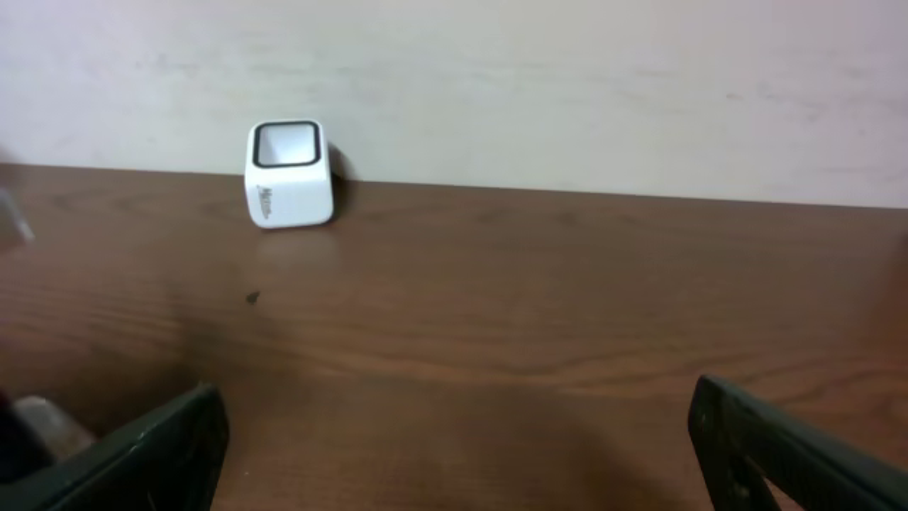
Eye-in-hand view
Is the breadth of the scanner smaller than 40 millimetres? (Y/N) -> N.
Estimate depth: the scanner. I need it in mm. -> 466 millimetres.
